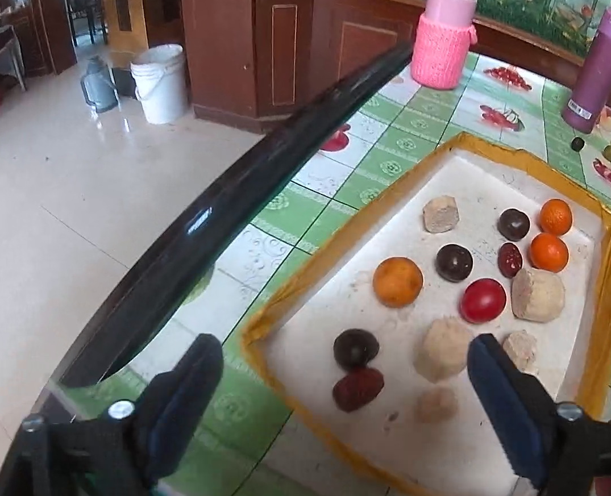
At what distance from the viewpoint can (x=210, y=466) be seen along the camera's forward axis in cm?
15.0

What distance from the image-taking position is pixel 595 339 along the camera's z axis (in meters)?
0.175

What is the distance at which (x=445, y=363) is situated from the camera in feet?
0.553

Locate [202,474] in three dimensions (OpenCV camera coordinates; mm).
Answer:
(-56, 115, 146)

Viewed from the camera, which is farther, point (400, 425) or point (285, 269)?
point (285, 269)

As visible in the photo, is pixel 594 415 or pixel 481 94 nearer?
pixel 594 415

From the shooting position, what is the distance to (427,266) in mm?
245

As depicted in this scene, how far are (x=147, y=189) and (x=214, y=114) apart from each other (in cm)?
54.2

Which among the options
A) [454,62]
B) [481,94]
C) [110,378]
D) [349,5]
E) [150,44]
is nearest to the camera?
[110,378]

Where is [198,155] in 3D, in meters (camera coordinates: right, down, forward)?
(-0.503, -0.424, 1.531)

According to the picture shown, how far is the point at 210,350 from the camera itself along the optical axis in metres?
0.101

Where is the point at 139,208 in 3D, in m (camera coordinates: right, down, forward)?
(-0.689, -0.159, 1.322)

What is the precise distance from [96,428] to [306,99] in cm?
165.6

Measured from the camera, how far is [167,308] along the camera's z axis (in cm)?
21.8

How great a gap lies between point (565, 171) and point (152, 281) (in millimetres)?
451

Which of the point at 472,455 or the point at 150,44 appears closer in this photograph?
the point at 472,455

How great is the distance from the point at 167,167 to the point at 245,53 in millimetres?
611

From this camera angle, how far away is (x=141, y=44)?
160.9 centimetres

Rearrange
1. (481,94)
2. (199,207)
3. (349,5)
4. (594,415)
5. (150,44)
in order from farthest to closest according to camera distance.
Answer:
(150,44)
(349,5)
(481,94)
(199,207)
(594,415)

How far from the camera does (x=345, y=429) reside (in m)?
0.172

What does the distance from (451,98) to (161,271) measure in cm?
42.4

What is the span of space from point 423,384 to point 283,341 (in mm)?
88

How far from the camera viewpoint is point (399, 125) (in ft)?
1.208
